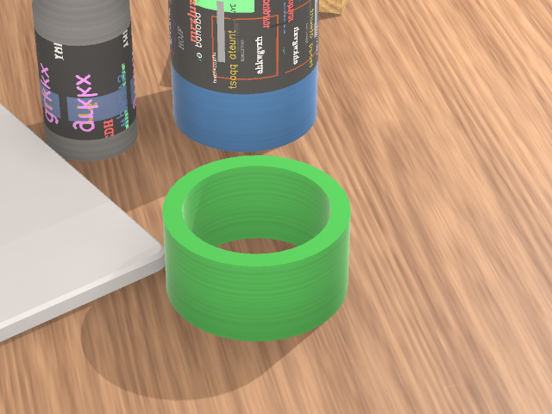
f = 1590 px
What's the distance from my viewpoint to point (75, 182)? 0.893 metres.
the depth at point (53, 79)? 0.904 metres.
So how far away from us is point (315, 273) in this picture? 0.789 metres.
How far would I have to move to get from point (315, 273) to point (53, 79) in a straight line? 0.213 metres.
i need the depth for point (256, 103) 0.919 metres.
